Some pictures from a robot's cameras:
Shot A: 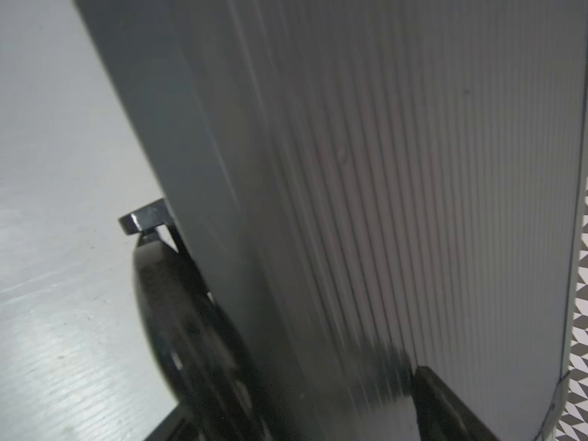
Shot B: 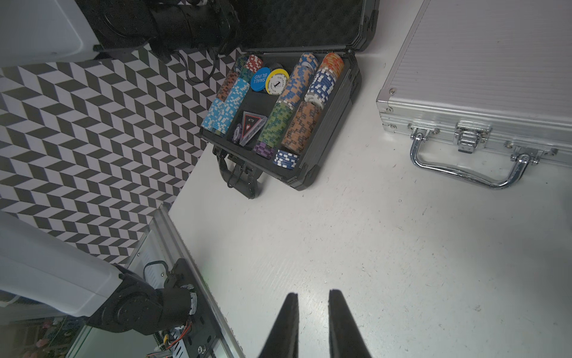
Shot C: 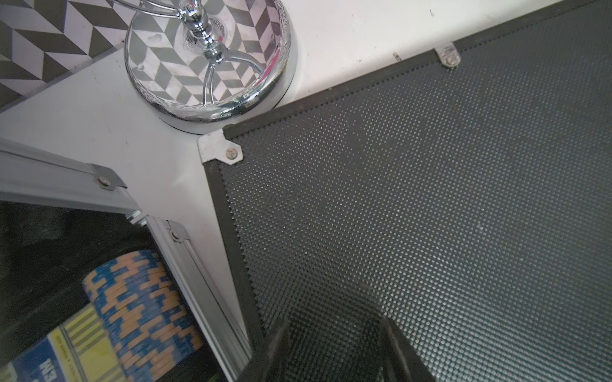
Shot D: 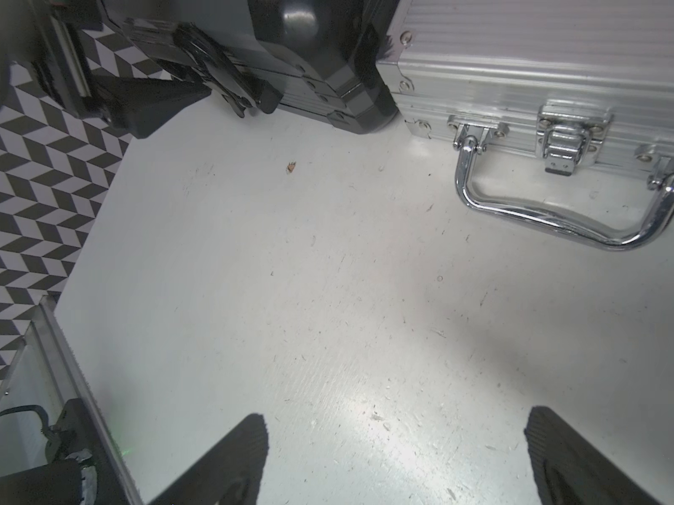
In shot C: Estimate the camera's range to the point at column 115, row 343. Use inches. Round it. It's roughly 4 inches from the lens.
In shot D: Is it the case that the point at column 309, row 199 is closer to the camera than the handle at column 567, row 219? no
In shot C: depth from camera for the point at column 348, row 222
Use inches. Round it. Estimated at 4 inches.
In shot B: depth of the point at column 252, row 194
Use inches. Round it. The point at column 252, row 194 sits about 14 inches away.
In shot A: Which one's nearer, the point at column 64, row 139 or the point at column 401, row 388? The point at column 401, row 388 is in front.
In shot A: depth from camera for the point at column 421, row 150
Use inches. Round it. The depth is 3 inches.
